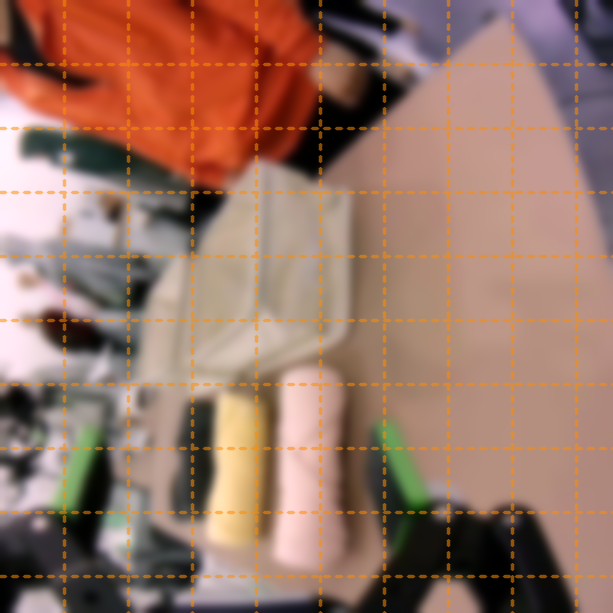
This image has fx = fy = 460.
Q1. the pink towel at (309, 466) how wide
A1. 6.8 cm

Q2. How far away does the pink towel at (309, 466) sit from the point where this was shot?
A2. 45.9 cm

